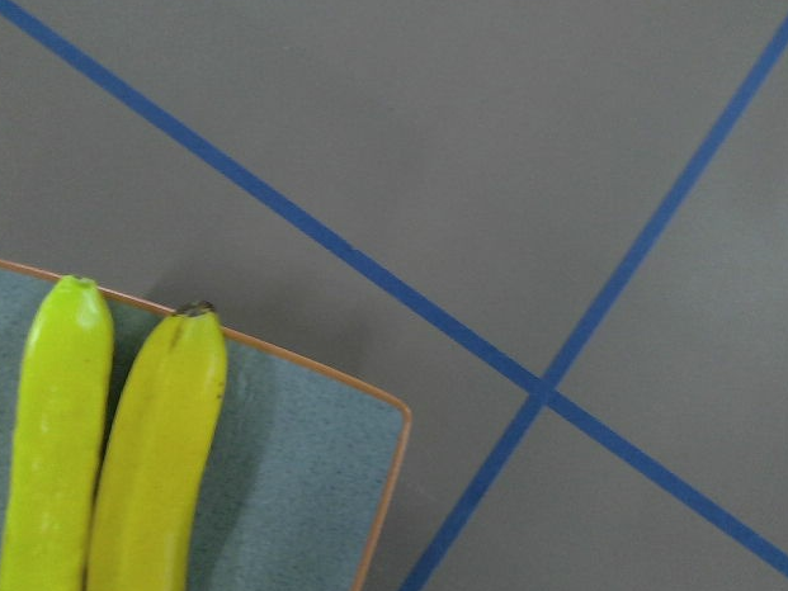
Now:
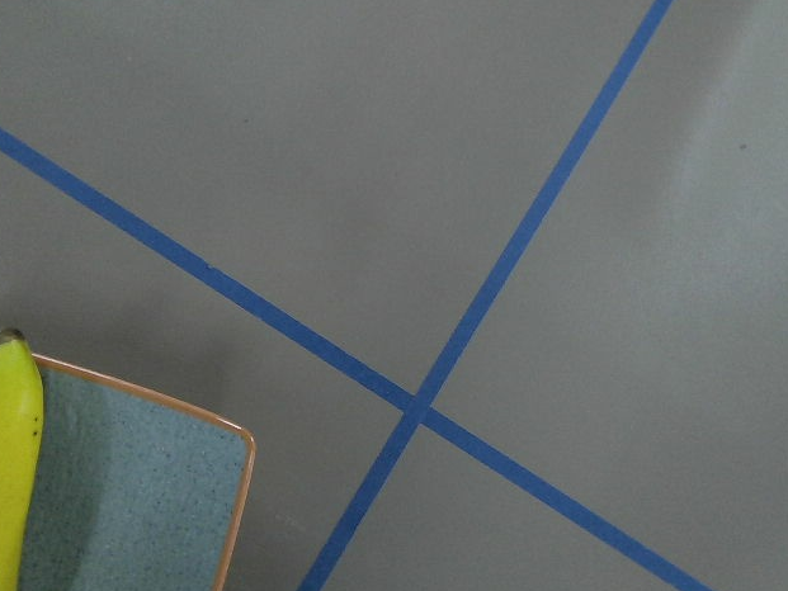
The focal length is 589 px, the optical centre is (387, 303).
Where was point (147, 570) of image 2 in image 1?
[305, 523]
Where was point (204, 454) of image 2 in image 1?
[361, 423]
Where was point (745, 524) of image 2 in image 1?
out of view
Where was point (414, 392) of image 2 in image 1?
[539, 375]
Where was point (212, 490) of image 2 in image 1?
[367, 456]
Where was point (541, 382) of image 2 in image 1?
[665, 373]
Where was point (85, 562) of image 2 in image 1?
[248, 512]
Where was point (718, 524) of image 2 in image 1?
out of view
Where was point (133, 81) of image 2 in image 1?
[284, 70]
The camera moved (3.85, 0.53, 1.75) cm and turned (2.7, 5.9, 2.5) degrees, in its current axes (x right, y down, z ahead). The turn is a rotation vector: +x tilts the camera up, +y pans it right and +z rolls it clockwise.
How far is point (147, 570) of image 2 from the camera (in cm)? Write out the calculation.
Same point in image 1: (305, 523)
Lens distortion: small
Corrected for the turn = (305, 523) rotated by (-2.7, -5.9, -2.5) degrees = (251, 565)
Parallax in x = 251 - 147 = 104 px
Pixels from centre = 251 - 387 = -136 px
Depth = (focal length * move right - pixels from centre * move ahead) / parallax = (589 * 3.85 - (-136) * 1.75) / 104 = (2267.65 - (-238)) / 104 = 2505.65 / 104 = 24.1 cm
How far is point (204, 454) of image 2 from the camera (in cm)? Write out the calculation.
Same point in image 1: (361, 423)
Lens distortion: small
Corrected for the turn = (361, 423) rotated by (-2.7, -5.9, -2.5) degrees = (305, 456)
Parallax in x = 305 - 204 = 101 px
Pixels from centre = 305 - 387 = -82 px
Depth = (focal length * move right - pixels from centre * move ahead) / parallax = (589 * 3.85 - (-82) * 1.75) / 101 = (2267.65 - (-143.5)) / 101 = 2411.15 / 101 = 23.9 cm
